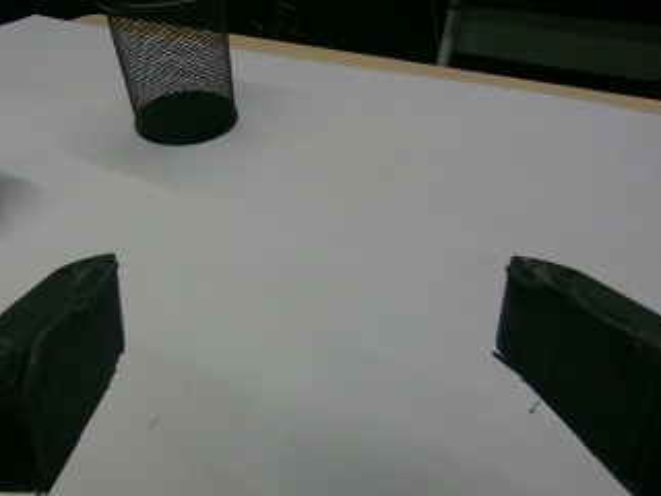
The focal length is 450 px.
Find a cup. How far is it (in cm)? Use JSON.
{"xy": [168, 32], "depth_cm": 28.4}
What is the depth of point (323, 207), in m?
0.28
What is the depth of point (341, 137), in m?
0.34
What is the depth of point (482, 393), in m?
0.18
